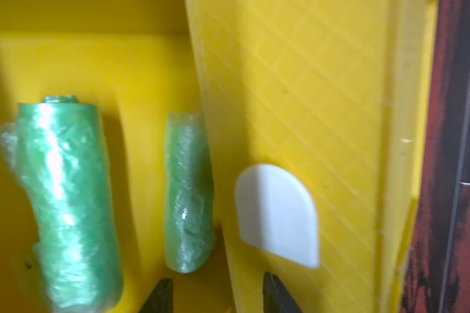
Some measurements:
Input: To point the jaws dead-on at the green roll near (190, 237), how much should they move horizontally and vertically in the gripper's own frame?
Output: Left: 0.7 inches; down: 1.2 inches.
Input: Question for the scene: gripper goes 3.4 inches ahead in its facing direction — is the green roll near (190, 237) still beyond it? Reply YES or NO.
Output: NO.
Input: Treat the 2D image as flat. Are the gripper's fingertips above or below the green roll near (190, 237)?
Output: Below.
